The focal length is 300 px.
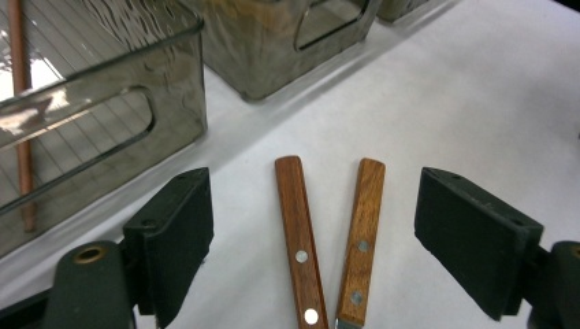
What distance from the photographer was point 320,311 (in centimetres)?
13.5

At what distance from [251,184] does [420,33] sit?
251 millimetres

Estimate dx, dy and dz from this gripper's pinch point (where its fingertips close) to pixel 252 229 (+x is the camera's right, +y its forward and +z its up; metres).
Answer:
(-0.030, 0.049, -0.028)

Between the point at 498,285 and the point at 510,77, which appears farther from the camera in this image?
the point at 510,77

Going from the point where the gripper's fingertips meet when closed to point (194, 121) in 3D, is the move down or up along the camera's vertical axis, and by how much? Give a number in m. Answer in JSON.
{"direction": "up", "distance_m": 0.033}

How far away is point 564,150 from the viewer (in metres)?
0.243

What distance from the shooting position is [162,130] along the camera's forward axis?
15.5 cm

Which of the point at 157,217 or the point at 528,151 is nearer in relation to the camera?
the point at 157,217

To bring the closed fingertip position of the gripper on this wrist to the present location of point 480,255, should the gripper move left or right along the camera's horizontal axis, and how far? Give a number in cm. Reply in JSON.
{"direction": "right", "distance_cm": 3.7}

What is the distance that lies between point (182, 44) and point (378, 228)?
0.141m

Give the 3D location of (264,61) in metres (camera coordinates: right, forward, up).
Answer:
(-0.016, 0.184, 0.064)

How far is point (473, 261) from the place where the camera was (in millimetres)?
75

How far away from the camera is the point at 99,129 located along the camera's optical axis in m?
0.176

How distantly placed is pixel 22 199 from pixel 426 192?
0.154m

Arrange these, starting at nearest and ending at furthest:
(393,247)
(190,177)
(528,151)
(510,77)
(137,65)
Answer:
(190,177)
(137,65)
(393,247)
(528,151)
(510,77)

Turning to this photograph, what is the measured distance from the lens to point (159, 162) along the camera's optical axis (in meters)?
0.172

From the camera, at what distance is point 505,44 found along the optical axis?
323 millimetres

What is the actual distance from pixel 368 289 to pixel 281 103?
136mm

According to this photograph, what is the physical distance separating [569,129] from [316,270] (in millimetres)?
273

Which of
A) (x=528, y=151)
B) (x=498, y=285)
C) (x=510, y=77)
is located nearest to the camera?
(x=498, y=285)

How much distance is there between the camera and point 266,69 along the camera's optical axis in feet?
0.627

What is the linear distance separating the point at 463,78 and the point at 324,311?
249 mm

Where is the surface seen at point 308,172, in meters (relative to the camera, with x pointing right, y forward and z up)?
(0.012, 0.189, -0.004)

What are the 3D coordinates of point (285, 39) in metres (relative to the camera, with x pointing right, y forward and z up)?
(-0.003, 0.182, 0.077)

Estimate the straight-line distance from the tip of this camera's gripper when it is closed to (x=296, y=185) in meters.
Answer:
0.056

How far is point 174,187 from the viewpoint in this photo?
0.084 meters

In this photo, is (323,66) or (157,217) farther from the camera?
(323,66)
